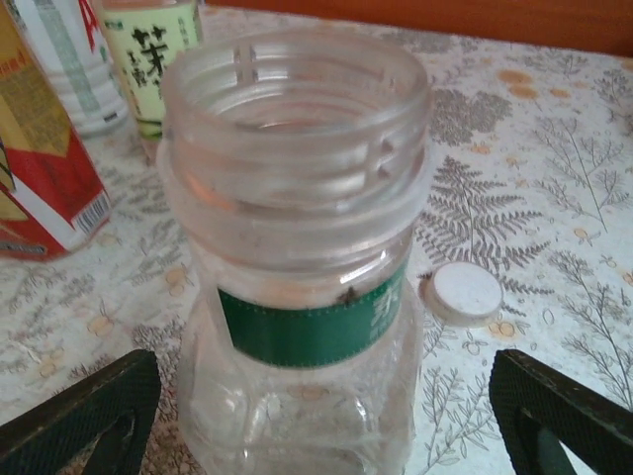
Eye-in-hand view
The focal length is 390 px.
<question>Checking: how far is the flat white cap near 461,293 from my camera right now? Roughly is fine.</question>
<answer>around 21 centimetres</answer>
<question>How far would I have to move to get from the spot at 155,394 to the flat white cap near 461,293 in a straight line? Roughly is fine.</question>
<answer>around 16 centimetres</answer>
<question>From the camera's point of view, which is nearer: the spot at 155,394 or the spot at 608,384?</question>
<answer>the spot at 155,394</answer>
